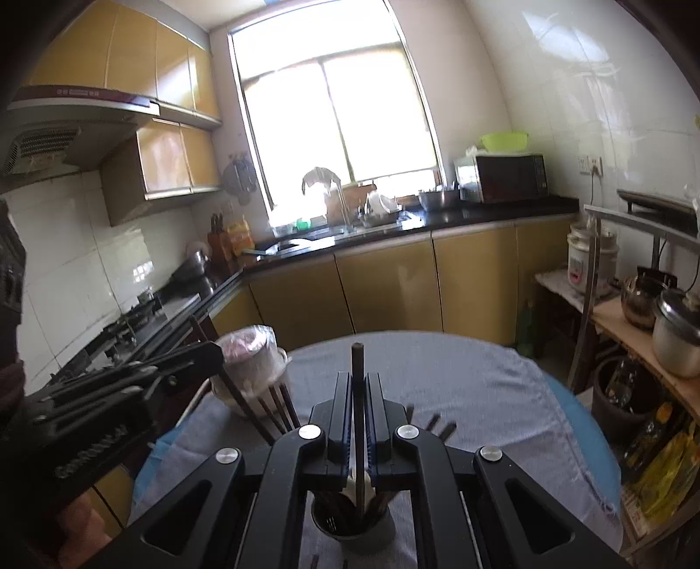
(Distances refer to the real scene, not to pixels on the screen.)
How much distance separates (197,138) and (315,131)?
755 millimetres

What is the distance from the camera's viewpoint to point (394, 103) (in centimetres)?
134.3

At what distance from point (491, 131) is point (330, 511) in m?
1.99

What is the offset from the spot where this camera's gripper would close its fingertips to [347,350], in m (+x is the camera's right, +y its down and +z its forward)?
(-0.020, 0.072, 0.557)

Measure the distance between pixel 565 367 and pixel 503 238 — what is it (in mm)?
733

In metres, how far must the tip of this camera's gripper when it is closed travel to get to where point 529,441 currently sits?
0.37

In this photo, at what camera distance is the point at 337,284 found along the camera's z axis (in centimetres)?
118.7

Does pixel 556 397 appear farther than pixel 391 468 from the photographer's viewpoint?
Yes

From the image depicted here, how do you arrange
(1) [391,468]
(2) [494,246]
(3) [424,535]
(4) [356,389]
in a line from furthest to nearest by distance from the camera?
(2) [494,246] > (4) [356,389] > (1) [391,468] > (3) [424,535]

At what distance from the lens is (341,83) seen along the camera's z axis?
4.223 ft

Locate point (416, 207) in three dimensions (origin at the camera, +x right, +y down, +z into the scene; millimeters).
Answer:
(384, -630, 1561)

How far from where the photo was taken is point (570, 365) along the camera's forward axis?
1.02 metres

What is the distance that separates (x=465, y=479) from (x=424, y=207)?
5.122 feet

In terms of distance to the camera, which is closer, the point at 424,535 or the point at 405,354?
the point at 424,535

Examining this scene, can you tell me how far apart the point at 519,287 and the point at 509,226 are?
315 mm

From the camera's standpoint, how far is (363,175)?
1.56m

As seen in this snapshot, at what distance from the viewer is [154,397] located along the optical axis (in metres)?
0.08

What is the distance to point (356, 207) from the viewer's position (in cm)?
152.9

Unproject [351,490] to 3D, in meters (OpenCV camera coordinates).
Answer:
(-0.003, 0.202, 0.249)

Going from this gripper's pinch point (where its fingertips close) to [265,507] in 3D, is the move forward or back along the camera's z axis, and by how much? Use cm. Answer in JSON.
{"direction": "back", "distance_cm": 8.1}

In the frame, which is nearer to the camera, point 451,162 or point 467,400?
point 467,400

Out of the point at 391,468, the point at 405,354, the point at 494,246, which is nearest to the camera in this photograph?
the point at 391,468

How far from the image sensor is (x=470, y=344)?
57.9 centimetres

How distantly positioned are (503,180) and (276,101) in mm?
1478

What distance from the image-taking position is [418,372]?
547 millimetres

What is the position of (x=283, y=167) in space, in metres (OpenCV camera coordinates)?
(-0.466, -0.920, 1.545)

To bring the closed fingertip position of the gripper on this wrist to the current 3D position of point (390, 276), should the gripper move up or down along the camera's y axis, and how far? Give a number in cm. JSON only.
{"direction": "up", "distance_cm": 17.6}
